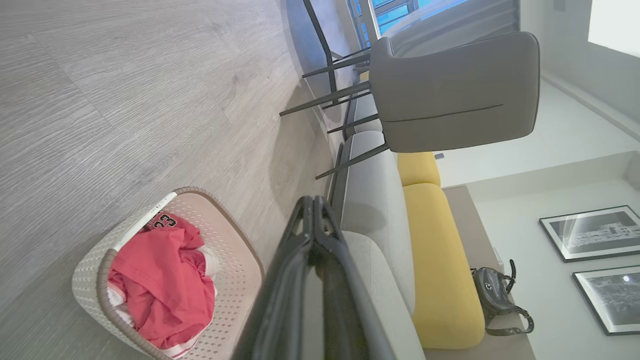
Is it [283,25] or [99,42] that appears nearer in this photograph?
[99,42]

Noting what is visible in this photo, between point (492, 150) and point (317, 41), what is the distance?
87.65 inches

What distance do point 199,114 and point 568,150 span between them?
10.669 ft

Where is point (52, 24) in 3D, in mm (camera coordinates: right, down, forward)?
(-463, -254, 391)

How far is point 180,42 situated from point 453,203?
253.0cm

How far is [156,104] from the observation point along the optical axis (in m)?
0.549

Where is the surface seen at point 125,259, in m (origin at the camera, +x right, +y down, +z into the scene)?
(-0.307, 0.142, 0.376)

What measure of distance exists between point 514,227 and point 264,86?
8.553ft

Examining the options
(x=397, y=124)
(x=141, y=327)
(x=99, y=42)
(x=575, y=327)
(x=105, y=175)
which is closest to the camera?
(x=141, y=327)

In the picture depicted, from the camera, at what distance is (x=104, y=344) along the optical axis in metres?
0.363

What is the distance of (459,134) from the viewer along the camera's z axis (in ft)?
3.200

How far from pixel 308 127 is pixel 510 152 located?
244.8 cm

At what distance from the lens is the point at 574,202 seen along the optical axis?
7.243ft

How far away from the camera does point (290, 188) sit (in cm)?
103.0

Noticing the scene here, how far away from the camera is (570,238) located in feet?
6.579

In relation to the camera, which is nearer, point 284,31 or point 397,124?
point 397,124

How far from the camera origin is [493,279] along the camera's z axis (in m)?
1.699

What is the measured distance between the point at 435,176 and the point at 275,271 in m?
2.421

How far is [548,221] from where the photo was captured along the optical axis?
2.179 meters

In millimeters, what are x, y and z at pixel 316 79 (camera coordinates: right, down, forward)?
(-16, -620, 1655)

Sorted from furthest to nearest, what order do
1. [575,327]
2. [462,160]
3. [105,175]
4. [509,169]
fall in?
[462,160] → [509,169] → [575,327] → [105,175]

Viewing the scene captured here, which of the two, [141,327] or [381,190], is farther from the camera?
[381,190]

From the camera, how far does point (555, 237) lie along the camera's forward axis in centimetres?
206.0
